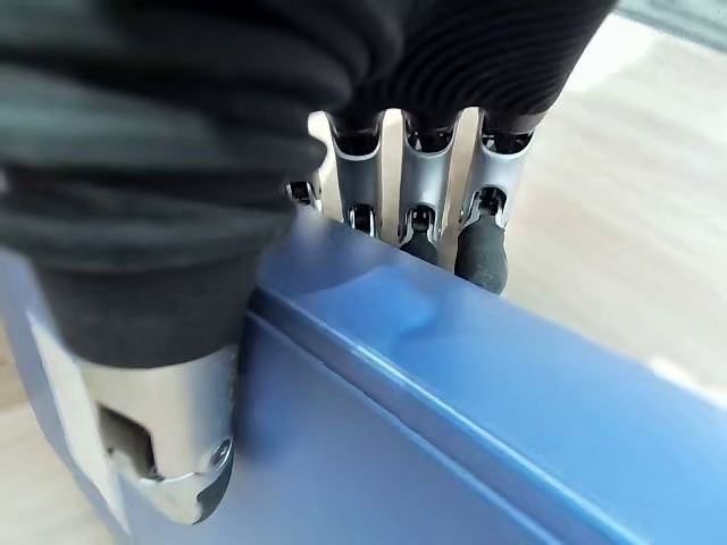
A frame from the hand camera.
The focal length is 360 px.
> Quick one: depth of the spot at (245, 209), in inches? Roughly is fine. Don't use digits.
two inches
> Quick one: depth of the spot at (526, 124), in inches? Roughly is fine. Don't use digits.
four inches
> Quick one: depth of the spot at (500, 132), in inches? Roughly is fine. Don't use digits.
four inches
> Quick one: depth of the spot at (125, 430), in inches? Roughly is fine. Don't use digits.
three inches
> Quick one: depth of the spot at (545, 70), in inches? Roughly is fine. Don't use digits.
three inches
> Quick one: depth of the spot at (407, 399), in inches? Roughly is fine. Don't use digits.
three inches
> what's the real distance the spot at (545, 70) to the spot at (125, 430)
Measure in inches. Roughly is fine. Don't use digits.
four inches
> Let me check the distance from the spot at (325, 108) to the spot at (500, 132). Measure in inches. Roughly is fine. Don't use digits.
three inches
